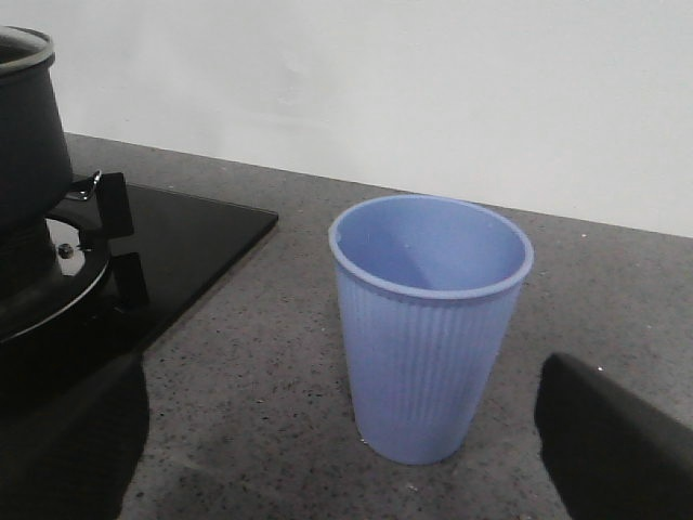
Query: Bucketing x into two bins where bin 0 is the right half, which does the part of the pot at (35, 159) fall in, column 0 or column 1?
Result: Column 1
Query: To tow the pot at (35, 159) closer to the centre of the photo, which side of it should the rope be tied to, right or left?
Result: Right
